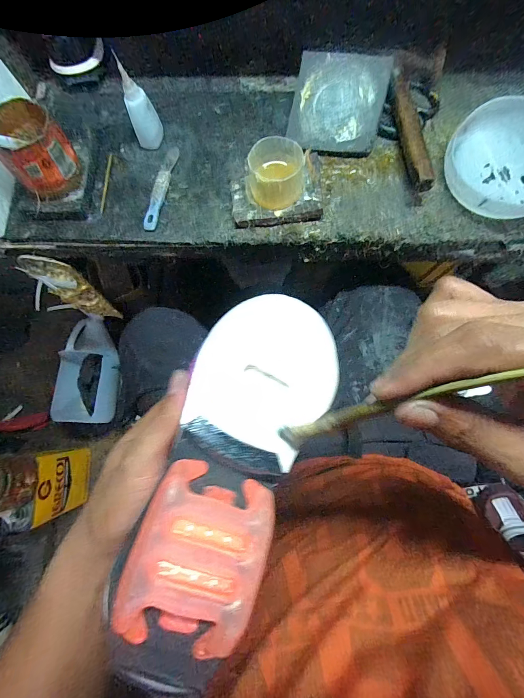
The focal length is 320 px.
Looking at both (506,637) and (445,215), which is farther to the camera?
(445,215)

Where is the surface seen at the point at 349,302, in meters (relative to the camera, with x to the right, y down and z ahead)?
(0.145, -0.077, 0.526)

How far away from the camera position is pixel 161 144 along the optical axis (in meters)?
0.462

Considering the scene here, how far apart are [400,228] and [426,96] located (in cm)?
20.4

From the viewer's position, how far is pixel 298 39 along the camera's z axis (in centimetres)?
45.7

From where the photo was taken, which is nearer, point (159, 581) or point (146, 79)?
point (159, 581)

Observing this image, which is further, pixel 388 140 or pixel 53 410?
pixel 53 410

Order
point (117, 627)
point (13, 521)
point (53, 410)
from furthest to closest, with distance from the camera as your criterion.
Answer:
point (53, 410) > point (13, 521) > point (117, 627)

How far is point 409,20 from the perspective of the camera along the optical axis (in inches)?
15.56

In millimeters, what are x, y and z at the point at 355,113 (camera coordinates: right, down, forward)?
(122, -309, 418)

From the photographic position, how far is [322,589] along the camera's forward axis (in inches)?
9.27

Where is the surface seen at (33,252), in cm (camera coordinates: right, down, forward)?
(-32.9, -13.9, 45.8)

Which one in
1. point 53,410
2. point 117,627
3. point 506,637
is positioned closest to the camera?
point 117,627

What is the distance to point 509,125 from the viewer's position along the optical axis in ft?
1.331

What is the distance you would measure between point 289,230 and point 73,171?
29.3 cm

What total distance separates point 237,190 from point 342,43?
0.857ft

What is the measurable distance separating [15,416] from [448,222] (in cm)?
120.9

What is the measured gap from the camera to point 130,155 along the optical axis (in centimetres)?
46.3

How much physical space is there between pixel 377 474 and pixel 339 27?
1.908 ft

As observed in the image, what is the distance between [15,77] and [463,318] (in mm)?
660

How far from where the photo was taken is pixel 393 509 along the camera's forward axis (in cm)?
28.8

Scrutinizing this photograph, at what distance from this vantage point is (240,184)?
1.414 feet

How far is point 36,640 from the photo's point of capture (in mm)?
204
